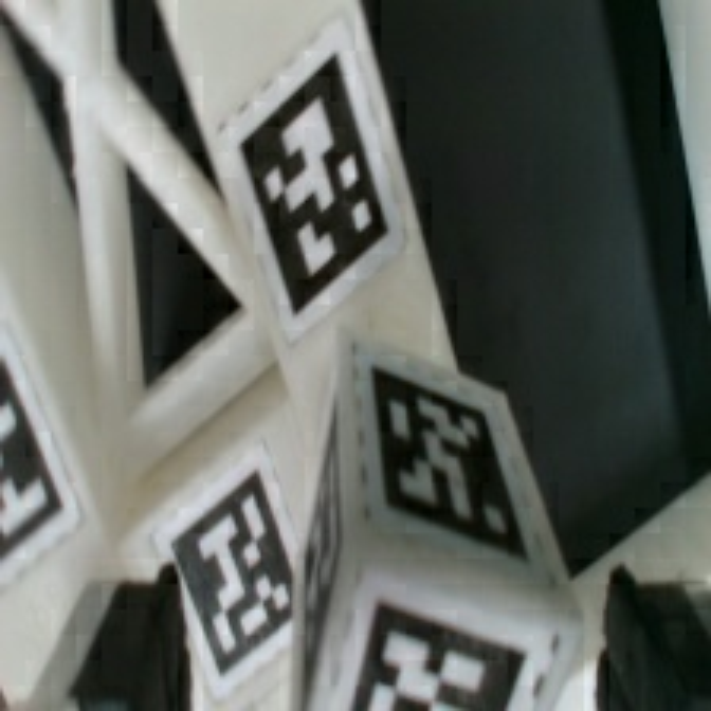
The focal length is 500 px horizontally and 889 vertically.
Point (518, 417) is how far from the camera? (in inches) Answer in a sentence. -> The camera is separated from point (518, 417) by 8.1 in.
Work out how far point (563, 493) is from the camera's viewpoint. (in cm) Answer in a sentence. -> The estimated depth of point (563, 493) from the camera is 21.2 cm.
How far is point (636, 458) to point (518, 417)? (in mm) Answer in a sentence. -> The real-world distance between point (636, 458) and point (518, 417) is approximately 51 mm.
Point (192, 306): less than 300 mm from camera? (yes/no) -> yes
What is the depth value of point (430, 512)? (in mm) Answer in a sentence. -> Point (430, 512) sits 79 mm from the camera.
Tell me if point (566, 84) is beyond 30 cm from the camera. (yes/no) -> no
